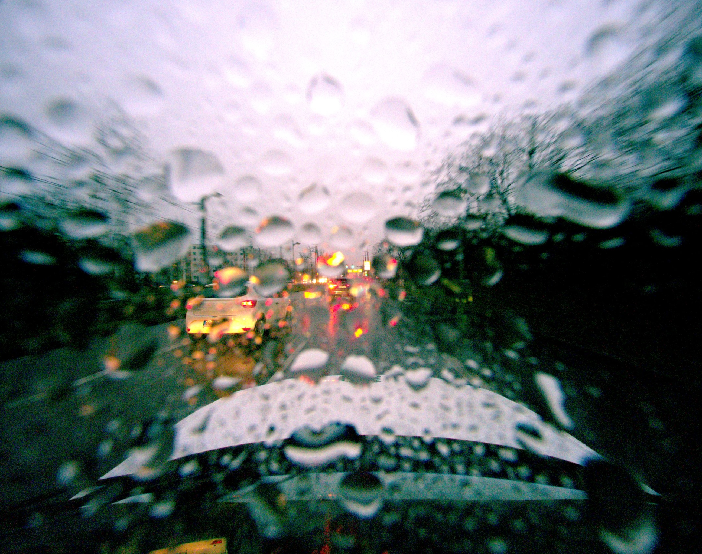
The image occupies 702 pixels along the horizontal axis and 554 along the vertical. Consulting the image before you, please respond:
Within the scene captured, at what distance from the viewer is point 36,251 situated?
107ft

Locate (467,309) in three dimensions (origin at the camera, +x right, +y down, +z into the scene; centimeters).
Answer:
(474, 143, 1115)

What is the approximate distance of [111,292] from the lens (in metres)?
34.5

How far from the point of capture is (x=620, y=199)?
1030 centimetres

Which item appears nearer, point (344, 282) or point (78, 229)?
point (344, 282)

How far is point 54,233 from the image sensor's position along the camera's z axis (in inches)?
1045

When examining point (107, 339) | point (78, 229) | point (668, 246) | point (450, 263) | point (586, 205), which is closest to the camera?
point (107, 339)

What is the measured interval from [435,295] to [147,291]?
4335cm

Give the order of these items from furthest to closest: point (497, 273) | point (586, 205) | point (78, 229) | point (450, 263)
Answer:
point (450, 263) → point (78, 229) → point (497, 273) → point (586, 205)

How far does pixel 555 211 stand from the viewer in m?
19.1

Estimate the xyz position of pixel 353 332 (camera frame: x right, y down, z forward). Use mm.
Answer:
(-160, 3602, 16814)

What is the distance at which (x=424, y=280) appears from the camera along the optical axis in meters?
31.7

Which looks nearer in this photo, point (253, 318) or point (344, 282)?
point (253, 318)

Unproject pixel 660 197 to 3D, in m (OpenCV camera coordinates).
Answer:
(10.62, -2.68, 9.17)

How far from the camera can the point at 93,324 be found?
311 inches

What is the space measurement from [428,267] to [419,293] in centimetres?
1585

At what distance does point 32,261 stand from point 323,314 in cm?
4106

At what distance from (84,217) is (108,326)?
56.2 ft

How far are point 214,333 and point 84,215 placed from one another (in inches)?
857

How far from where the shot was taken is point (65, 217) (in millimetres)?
19159

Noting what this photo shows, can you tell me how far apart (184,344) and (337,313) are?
39.0ft

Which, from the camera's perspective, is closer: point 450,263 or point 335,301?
point 335,301

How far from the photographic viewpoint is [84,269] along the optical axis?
3663cm
